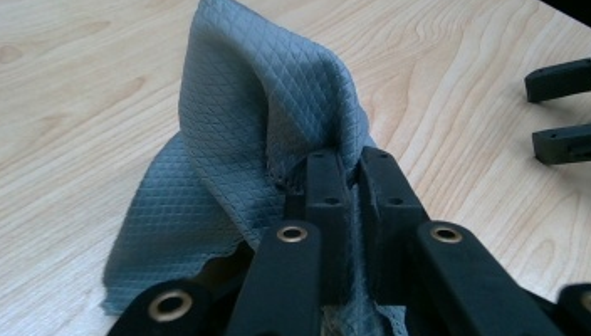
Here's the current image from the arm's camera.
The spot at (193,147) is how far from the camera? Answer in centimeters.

11

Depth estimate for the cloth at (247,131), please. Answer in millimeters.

107

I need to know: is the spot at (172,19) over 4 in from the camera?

yes

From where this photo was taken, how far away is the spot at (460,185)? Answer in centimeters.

20

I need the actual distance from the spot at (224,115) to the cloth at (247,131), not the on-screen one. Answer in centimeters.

1

